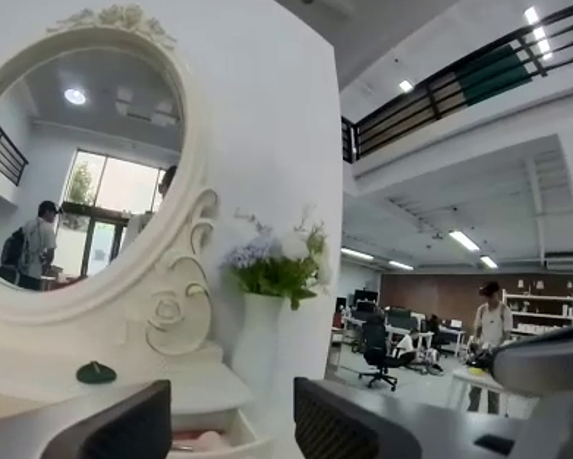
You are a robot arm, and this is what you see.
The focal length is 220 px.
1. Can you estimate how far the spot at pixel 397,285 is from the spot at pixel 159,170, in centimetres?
about 626.2 centimetres
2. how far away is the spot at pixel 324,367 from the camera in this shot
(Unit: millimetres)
about 531 millimetres
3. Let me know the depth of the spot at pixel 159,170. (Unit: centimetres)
about 37.1 centimetres
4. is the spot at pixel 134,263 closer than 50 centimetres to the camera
yes
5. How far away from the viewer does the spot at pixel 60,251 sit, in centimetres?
about 24.5 centimetres
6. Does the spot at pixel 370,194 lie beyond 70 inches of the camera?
yes
